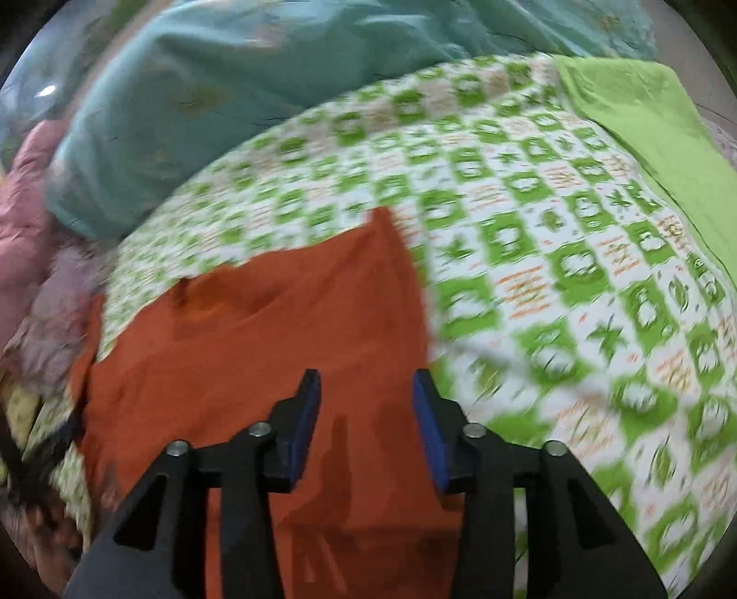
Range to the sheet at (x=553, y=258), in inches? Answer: 6.0 in
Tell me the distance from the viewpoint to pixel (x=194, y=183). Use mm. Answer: 364 mm
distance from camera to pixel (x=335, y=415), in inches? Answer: 5.6 in
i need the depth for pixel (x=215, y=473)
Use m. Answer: 0.063 m
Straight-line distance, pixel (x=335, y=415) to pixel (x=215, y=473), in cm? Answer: 8.3 cm
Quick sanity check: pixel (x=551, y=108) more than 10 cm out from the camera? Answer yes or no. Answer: yes
